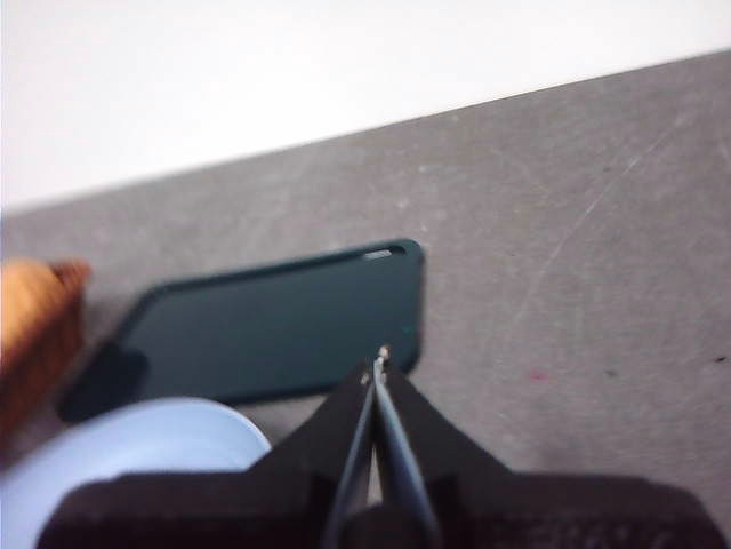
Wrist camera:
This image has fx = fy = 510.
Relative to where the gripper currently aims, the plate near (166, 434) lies 12.8 centimeters to the left and 13.5 centimeters down.
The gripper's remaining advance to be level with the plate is 15.6 centimeters.
